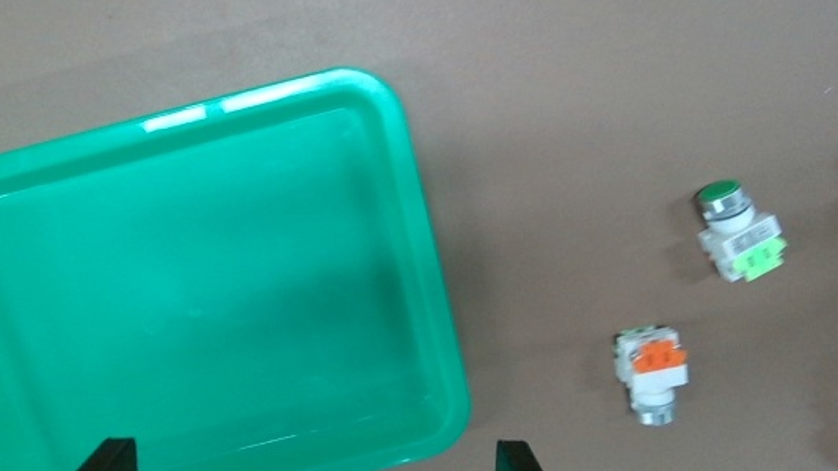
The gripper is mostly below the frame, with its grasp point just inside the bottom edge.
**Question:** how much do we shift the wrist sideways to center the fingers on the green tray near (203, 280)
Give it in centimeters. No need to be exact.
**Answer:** 9 centimetres to the left to line up with the green tray.

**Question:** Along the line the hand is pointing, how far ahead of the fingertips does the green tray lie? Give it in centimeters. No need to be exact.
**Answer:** 25 centimetres more.

